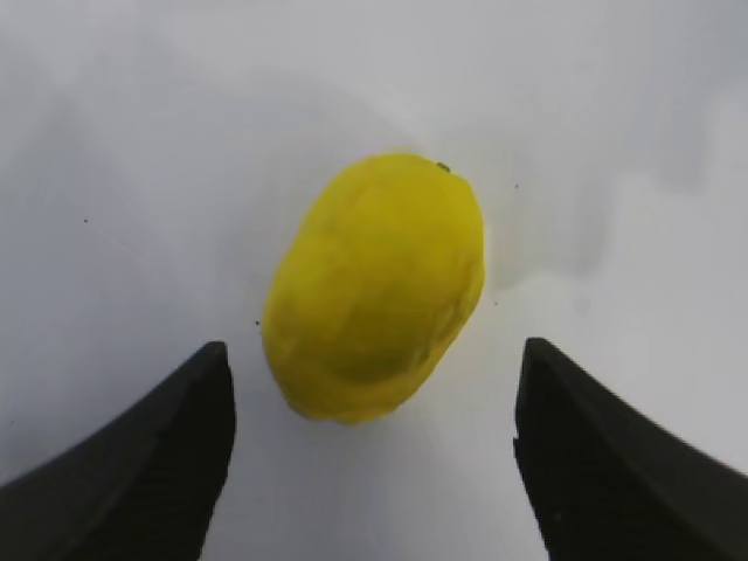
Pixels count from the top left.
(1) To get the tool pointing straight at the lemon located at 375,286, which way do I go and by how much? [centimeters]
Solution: right 0.1; up 1.7
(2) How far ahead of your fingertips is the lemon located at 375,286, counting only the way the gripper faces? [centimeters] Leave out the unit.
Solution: 1.0
